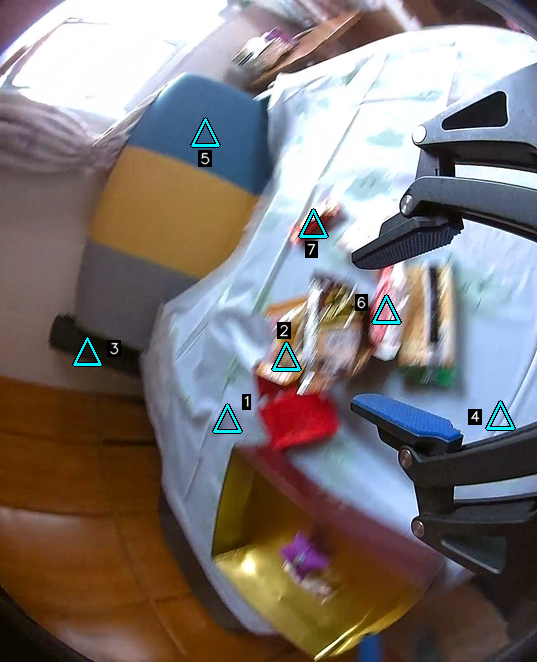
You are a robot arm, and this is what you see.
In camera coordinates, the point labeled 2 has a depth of 280 millimeters.
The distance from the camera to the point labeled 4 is 141 millimeters.
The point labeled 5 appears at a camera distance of 651 millimeters.
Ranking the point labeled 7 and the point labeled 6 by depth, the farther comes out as the point labeled 7.
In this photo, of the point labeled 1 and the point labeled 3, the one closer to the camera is the point labeled 1.
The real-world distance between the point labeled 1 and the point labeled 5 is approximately 904 millimeters.
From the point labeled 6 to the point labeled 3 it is 1203 millimeters.
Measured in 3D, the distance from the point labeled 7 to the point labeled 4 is 306 millimeters.
